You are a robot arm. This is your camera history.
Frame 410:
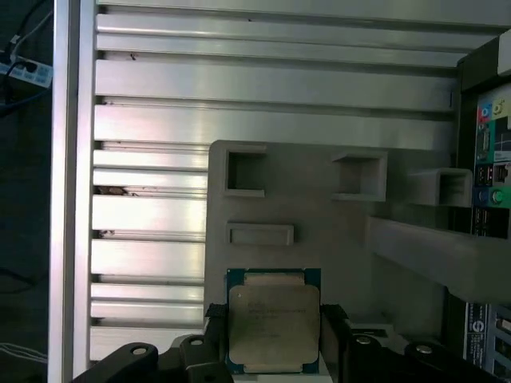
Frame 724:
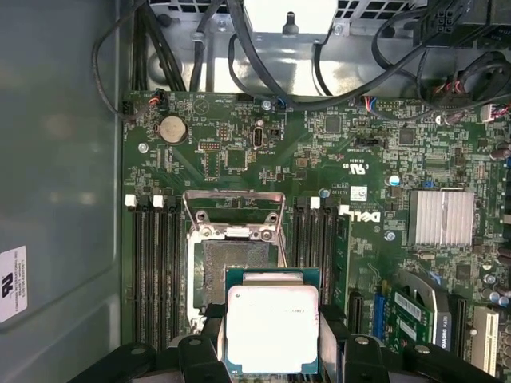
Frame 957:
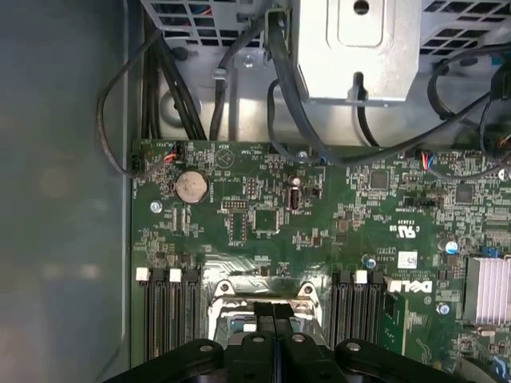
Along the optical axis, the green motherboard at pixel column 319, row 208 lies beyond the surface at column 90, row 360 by 4.5 cm.
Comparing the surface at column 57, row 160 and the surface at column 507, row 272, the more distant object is the surface at column 507, row 272.
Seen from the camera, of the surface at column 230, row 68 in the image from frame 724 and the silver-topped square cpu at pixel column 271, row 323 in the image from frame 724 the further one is the surface at column 230, row 68 in the image from frame 724.
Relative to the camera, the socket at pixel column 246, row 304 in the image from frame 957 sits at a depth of 20.7 cm.
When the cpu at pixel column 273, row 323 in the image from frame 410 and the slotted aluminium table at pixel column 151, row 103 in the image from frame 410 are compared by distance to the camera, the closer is the cpu.
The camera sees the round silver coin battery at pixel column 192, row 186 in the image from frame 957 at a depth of 20.3 cm.
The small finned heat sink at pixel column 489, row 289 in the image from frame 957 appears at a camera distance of 20.4 cm.
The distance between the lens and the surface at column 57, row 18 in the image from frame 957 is 12.5 cm.
